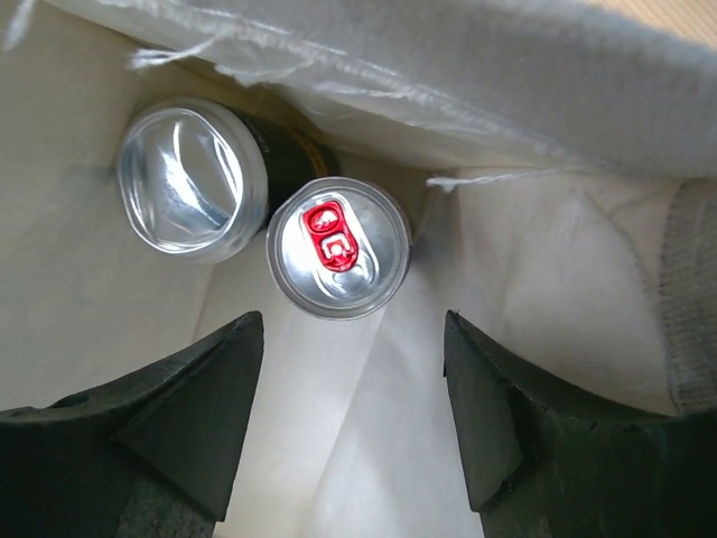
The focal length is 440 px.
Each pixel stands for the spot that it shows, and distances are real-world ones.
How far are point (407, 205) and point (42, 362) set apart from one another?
19.5 centimetres

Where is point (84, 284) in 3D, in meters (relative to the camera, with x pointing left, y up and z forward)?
(0.120, -0.007, 0.186)

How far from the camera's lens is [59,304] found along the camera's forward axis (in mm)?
177

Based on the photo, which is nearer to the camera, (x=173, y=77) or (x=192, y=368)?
(x=192, y=368)

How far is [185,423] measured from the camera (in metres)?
0.088

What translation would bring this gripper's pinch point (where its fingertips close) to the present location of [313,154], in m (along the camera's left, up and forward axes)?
(0.021, 0.073, 0.064)

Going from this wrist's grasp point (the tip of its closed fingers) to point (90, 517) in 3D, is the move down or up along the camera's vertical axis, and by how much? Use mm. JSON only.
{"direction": "down", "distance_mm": 18}

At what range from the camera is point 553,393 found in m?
0.079

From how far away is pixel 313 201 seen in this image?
0.515ft

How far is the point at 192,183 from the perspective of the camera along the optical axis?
0.144 meters

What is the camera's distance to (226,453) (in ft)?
0.370

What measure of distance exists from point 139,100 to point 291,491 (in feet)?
0.905

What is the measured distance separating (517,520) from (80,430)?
72 mm

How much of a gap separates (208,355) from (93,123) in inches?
3.93

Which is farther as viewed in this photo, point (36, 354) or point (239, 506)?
point (239, 506)

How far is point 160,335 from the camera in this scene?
0.864ft

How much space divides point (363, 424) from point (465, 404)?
0.182m

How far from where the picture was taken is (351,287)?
161 mm

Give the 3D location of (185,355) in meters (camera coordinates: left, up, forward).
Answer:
(0.042, -0.021, 0.102)

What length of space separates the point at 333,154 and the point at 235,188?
0.117 metres

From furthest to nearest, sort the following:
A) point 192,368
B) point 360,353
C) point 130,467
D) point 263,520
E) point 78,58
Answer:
point 263,520 → point 360,353 → point 78,58 → point 192,368 → point 130,467

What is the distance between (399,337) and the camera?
0.266 meters

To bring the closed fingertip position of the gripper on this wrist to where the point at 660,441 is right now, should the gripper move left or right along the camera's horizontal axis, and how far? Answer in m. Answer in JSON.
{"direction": "right", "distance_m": 0.034}

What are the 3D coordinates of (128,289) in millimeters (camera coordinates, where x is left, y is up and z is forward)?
(118, -11, 217)

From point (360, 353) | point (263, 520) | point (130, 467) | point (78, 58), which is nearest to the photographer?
point (130, 467)

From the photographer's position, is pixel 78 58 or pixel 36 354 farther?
pixel 36 354

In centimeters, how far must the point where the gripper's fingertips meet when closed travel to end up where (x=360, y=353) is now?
15.4
